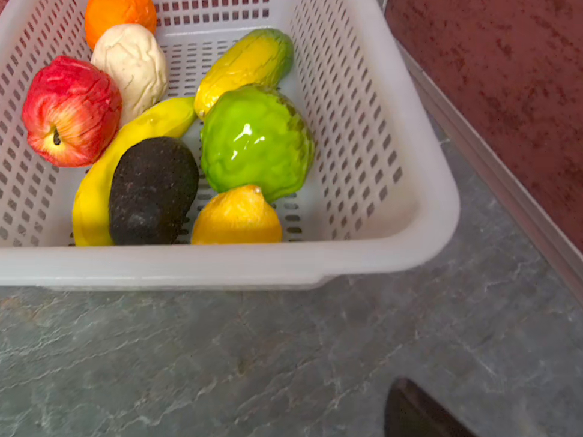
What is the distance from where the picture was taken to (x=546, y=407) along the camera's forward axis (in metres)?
0.263

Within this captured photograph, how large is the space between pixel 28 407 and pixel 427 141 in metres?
0.255

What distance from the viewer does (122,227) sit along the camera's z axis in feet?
0.765

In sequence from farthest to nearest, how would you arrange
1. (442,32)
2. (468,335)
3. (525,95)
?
1. (442,32)
2. (525,95)
3. (468,335)

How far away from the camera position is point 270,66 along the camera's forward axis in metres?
0.328

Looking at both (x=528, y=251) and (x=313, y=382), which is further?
(x=528, y=251)

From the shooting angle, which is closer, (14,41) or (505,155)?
(14,41)

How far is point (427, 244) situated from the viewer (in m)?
0.183

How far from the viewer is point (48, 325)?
0.794 feet

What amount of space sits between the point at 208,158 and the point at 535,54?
0.275m

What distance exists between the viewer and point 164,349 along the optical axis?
9.70 inches

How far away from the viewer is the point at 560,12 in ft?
1.125

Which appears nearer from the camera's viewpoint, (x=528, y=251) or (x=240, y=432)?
(x=240, y=432)

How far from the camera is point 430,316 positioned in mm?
282

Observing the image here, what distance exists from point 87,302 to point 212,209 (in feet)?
0.353

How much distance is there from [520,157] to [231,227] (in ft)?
0.938

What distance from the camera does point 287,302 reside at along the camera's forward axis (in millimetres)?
274

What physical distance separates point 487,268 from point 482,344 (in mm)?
49

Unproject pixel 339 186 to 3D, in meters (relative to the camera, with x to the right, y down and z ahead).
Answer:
(0.027, -0.020, 0.280)

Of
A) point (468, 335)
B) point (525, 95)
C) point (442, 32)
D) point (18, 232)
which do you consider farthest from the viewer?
point (442, 32)

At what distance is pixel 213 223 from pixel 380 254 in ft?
0.323

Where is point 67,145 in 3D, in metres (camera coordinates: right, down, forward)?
(-0.150, -0.045, 0.242)

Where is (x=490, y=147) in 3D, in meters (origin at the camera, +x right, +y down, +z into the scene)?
(0.174, -0.064, 0.433)
